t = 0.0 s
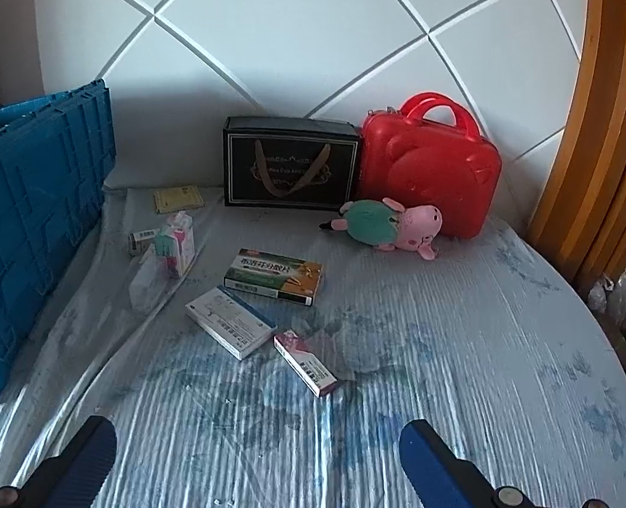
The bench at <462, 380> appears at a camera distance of 47.5cm.
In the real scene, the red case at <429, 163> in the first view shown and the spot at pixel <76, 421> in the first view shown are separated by 72.8cm, point to point.
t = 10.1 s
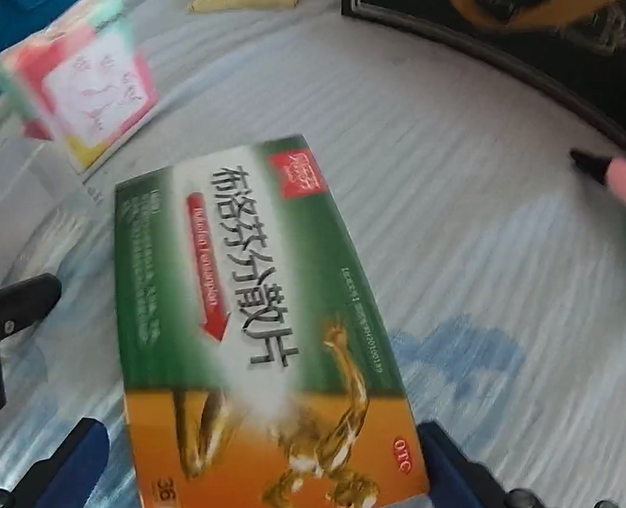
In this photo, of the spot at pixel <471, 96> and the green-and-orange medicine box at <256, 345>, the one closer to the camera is the green-and-orange medicine box at <256, 345>.
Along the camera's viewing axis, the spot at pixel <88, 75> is 14.2cm out.
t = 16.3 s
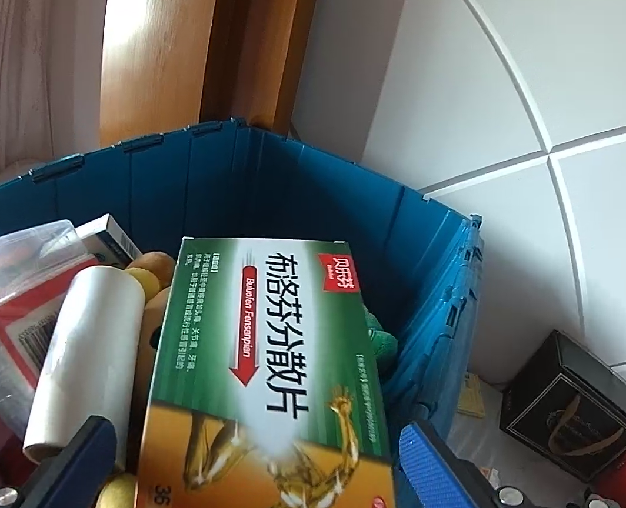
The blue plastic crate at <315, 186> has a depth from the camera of 56.3cm.
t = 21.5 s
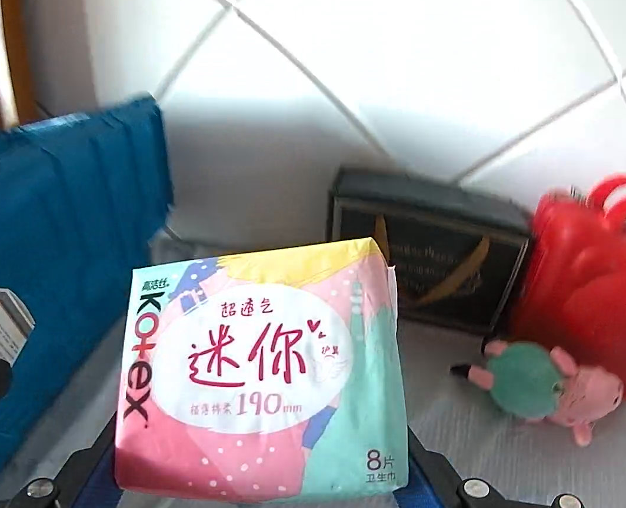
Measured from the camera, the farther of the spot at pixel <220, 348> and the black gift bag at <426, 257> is the black gift bag at <426, 257>.
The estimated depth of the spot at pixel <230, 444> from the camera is 7.7cm.
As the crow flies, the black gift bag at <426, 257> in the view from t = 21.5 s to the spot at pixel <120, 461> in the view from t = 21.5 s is 44.0cm.
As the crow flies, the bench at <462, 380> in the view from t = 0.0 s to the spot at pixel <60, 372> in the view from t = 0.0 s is 56.9cm.
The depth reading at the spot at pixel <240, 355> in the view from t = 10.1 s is 10.0cm.
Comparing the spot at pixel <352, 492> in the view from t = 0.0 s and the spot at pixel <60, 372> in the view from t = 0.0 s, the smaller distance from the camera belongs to the spot at pixel <352, 492> in the view from t = 0.0 s.
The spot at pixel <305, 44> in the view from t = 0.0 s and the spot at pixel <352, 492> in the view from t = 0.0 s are 81.9cm apart.
